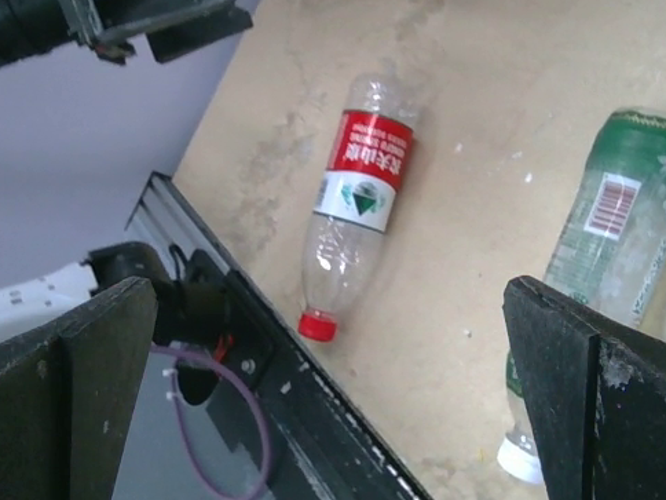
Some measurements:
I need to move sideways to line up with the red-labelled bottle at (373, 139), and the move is 1.3 in right.
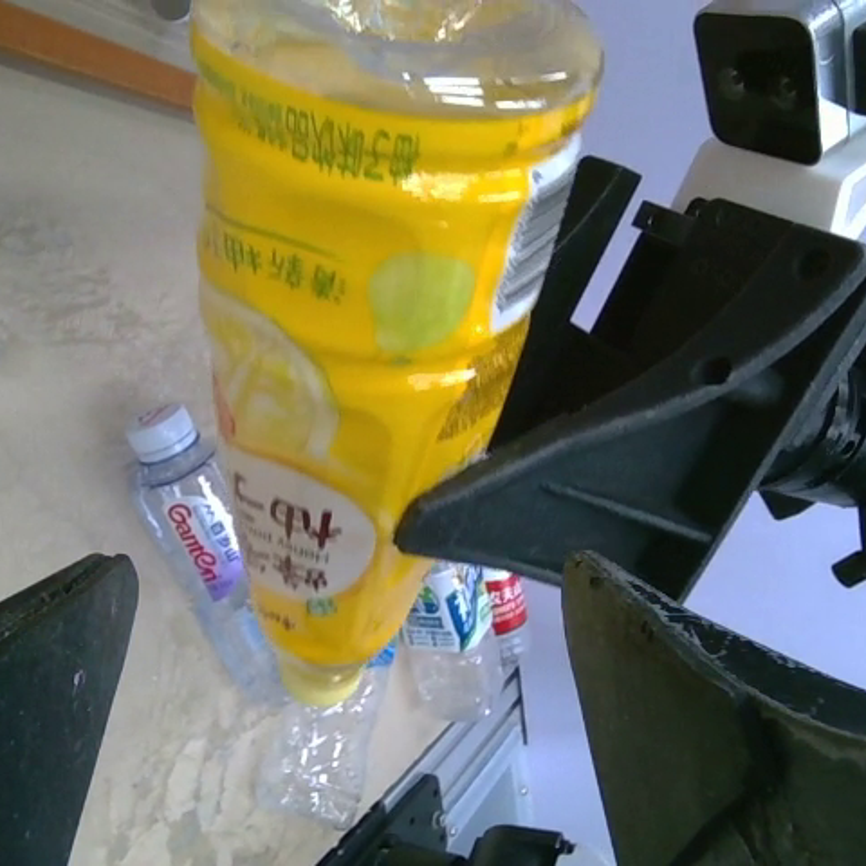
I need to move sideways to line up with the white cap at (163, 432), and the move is 3.9 in left.
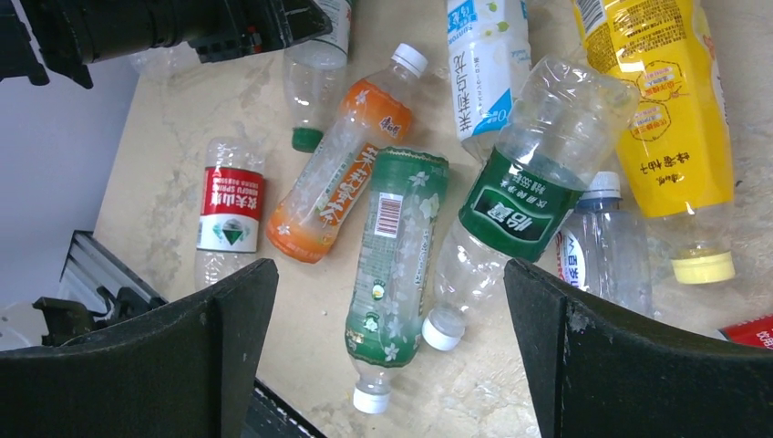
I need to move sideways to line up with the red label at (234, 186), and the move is 6.7 in left.
